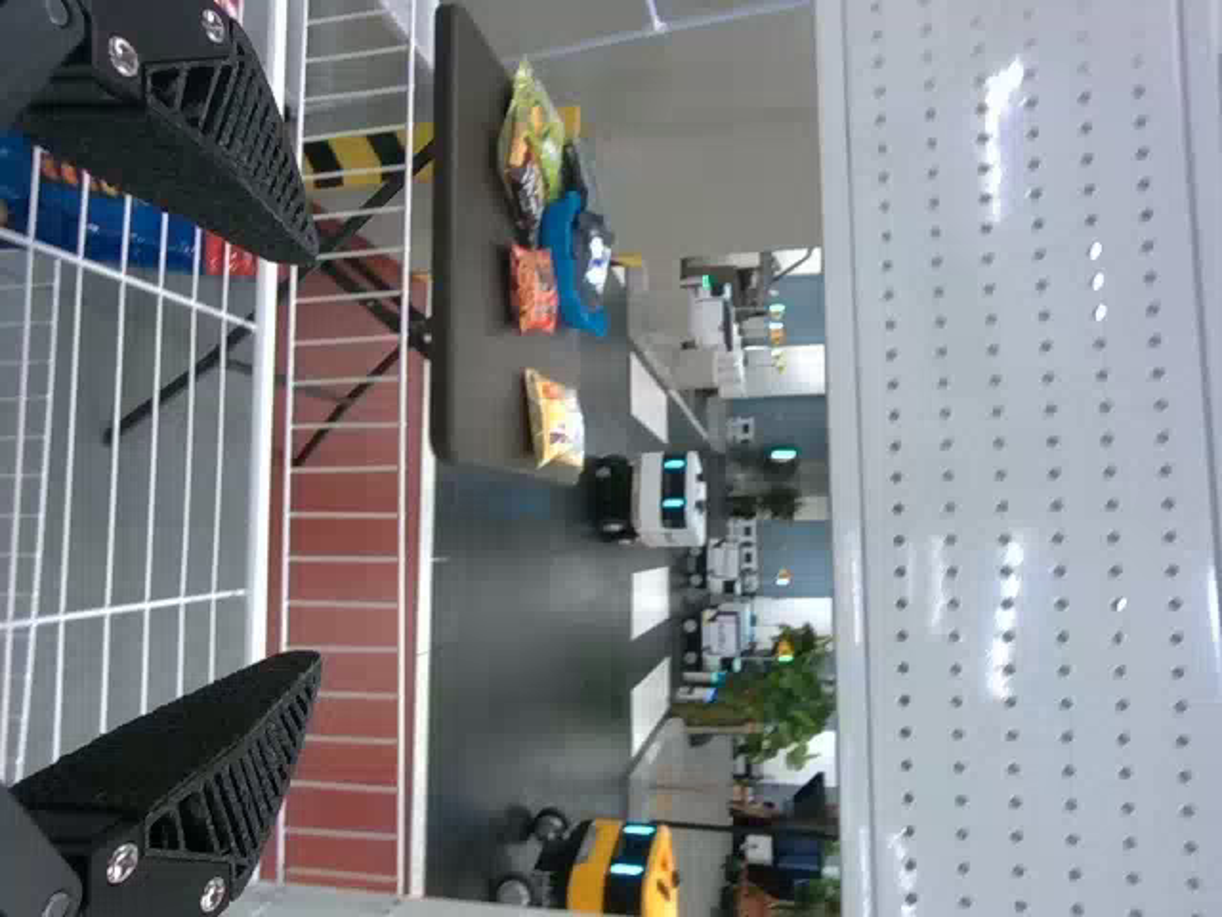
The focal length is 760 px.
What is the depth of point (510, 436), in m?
1.396
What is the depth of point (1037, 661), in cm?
36.6
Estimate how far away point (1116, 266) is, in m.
0.376
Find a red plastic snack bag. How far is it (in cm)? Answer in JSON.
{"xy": [531, 272], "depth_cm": 143.9}
